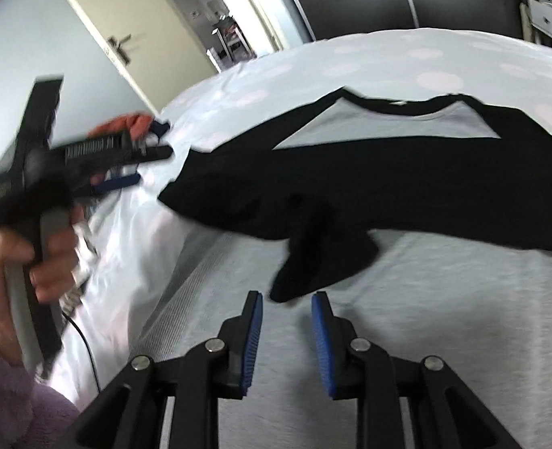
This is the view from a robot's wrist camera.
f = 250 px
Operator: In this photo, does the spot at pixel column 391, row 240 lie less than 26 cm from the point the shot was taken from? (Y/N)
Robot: Y
